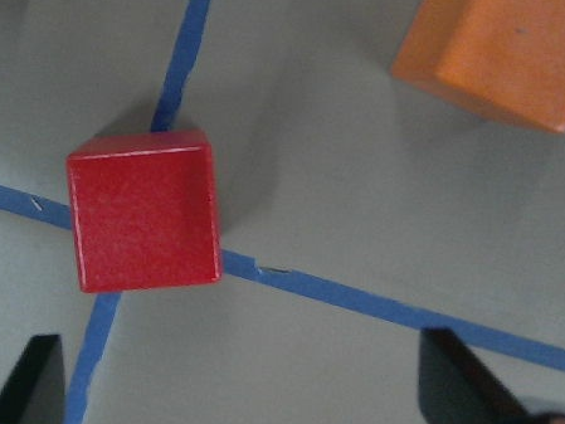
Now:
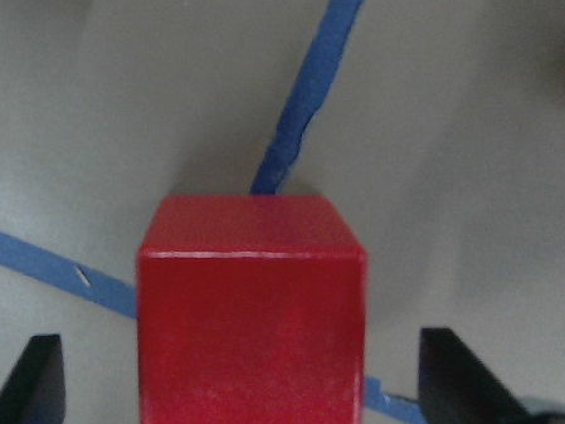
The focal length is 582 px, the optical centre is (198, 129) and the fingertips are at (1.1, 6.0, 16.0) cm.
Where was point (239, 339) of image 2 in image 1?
[137, 208]
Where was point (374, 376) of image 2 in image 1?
[250, 256]
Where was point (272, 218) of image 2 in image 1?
[161, 139]
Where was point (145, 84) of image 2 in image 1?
[69, 62]
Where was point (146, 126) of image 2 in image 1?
[73, 92]
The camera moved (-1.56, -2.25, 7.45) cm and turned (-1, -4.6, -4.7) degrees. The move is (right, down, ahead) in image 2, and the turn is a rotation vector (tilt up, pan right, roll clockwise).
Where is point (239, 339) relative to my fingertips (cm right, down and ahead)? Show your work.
In image 1: (137, 208)
Lens distortion: small
Corrected for the turn = (137, 208) rotated by (1, 4.6, 4.7) degrees = (178, 194)
Shift in y = 194 - 339 = -145 px
Pixels from centre = 194 - 129 = 65 px
Depth = (focal length · move down - pixels from centre · move ahead) / shift = (582 · (-2.25) - 65 · 7.45) / (-145) = (-1309.5 - 484.25) / (-145) = -1793.75 / (-145) = 12.4 cm
Right of the camera = (x - centre x) · depth / focal length = (239 - 198) · 12.4 / 582 = 0.9 cm
Down from the camera = (y - centre y) · depth / focal length = (339 - 129) · 12.4 / 582 = 4.5 cm
From the fingertips = (right, down, depth) - fingertips = (0.9, 4.5, 12.4) - (1.1, 6.0, 16.0) = (-0.2, -1.5, -3.6) cm
Between the fingers? no
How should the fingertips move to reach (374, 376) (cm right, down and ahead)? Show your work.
In image 1: (250, 256)
Lens distortion: small
Corrected for the turn = (250, 256) rotated by (1, 4.6, 4.7) degrees = (287, 252)
Shift in y = 252 - 376 = -124 px
Pixels from centre = 252 - 129 = 123 px
Depth = (focal length · move down - pixels from centre · move ahead) / shift = (582 · (-2.25) - 123 · 7.45) / (-124) = (-1309.5 - 916.35) / (-124) = -2225.85 / (-124) = 18.0 cm
Right of the camera = (x - centre x) · depth / focal length = (374 - 198) · 18.0 / 582 = 5.4 cm
Down from the camera = (y - centre y) · depth / focal length = (376 - 129) · 18.0 / 582 = 7.6 cm
From the fingertips = (right, down, depth) - fingertips = (5.4, 7.6, 18.0) - (1.1, 6.0, 16.0) = (4.3, 1.6, 2.0) cm
Between the fingers? no
